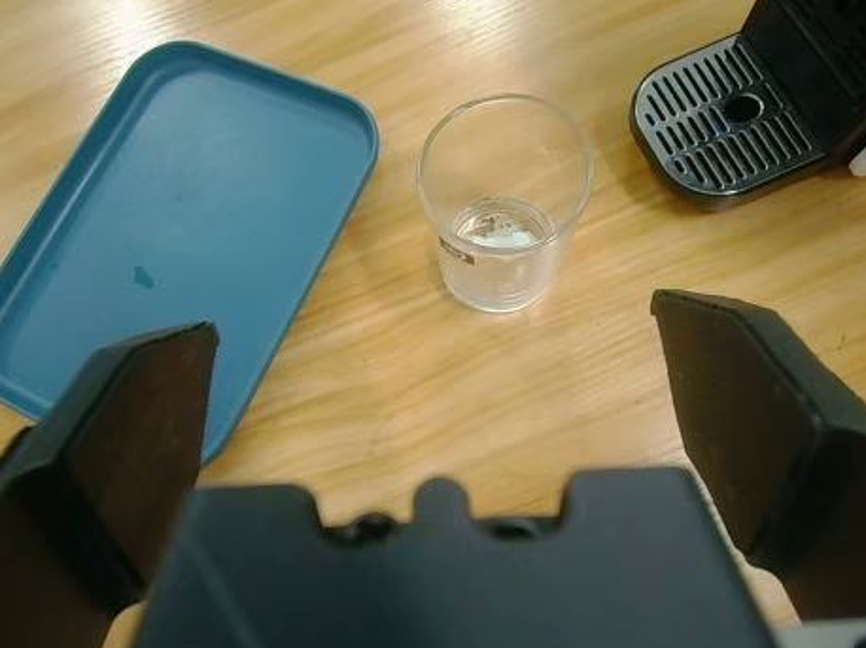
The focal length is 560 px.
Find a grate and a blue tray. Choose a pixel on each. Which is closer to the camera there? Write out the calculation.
Grate: pixel (715, 123), depth ≈ 28.8 cm
Blue tray: pixel (207, 193), depth ≈ 33.1 cm
Comparison: 28.8 < 33.1
Answer: grate
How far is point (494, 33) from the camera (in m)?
0.342
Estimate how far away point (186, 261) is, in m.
0.321
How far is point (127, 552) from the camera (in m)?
0.082
